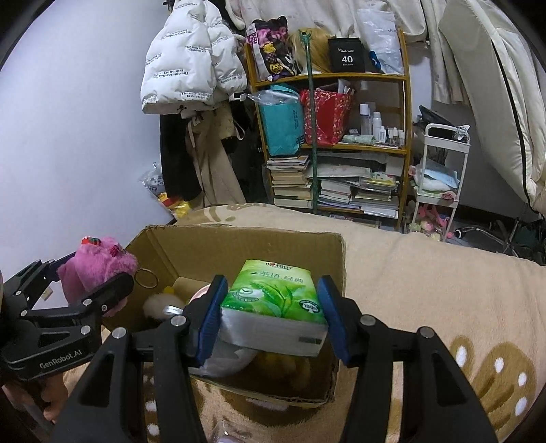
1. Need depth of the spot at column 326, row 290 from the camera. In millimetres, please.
roughly 99 mm
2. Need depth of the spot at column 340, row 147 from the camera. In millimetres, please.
roughly 847 mm
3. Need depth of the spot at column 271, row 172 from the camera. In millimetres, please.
roughly 1047 mm
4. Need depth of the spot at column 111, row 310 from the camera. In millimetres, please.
roughly 120 mm
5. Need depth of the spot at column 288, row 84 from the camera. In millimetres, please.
roughly 791 mm
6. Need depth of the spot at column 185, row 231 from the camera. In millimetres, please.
roughly 238 mm
